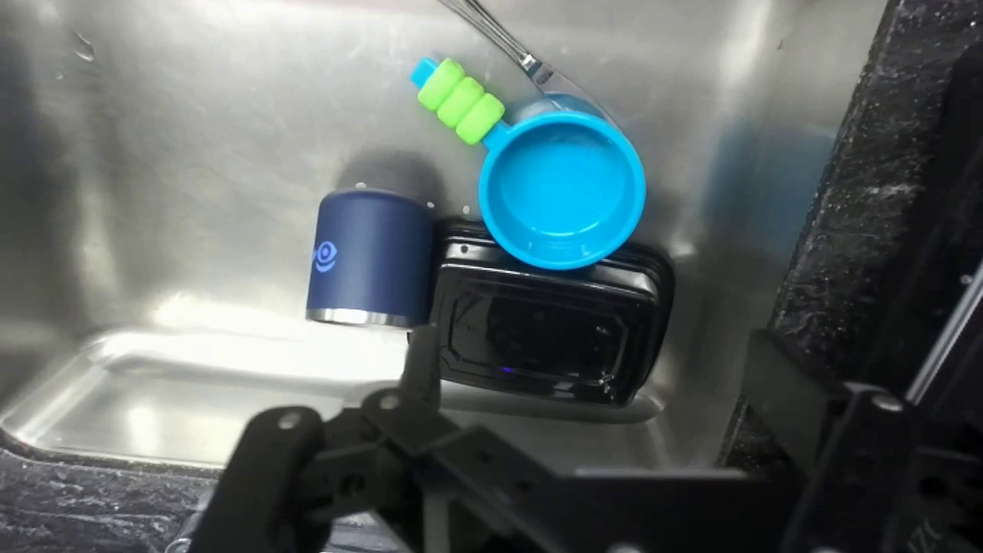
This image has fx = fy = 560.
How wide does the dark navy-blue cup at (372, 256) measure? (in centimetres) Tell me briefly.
The dark navy-blue cup at (372, 256) is roughly 8.9 centimetres across.

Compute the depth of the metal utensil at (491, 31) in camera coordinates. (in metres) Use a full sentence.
In camera coordinates, the metal utensil at (491, 31) has a depth of 0.391 metres.

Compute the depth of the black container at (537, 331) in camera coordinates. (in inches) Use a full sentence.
In camera coordinates, the black container at (537, 331) has a depth of 17.6 inches.

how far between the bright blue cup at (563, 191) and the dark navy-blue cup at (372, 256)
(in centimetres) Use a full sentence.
The distance of the bright blue cup at (563, 191) from the dark navy-blue cup at (372, 256) is about 15.9 centimetres.

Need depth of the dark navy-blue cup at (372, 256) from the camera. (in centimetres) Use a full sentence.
The distance between the lens and the dark navy-blue cup at (372, 256) is 39.3 centimetres.

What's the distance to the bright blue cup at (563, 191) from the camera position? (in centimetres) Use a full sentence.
The camera sees the bright blue cup at (563, 191) at a depth of 44.7 centimetres.

